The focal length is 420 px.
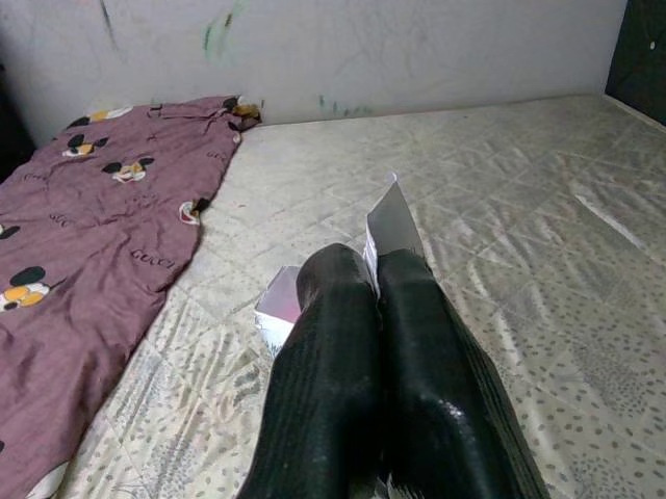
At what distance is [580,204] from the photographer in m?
0.785

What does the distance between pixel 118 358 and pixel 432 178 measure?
0.679 metres

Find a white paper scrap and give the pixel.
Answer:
(388, 219)

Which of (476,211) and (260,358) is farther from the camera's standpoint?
(476,211)

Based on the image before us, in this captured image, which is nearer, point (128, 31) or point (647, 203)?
point (647, 203)

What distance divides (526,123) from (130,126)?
3.547 ft

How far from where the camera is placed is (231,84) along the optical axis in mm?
1243

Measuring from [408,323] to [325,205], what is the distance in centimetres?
80.9

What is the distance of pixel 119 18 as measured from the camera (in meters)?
1.157

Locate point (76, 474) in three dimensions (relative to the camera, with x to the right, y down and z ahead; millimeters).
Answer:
(-282, 253, 469)

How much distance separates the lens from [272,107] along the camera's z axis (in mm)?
1276

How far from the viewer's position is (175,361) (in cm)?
58.4

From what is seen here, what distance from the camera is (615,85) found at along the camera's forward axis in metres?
1.137

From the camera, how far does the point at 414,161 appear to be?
3.234ft

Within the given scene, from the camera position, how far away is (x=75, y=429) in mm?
493

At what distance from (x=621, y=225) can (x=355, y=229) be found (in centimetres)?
45.8

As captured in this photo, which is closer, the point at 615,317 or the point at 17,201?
the point at 615,317

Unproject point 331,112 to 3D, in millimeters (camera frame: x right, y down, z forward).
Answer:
(-1, -400, 1279)
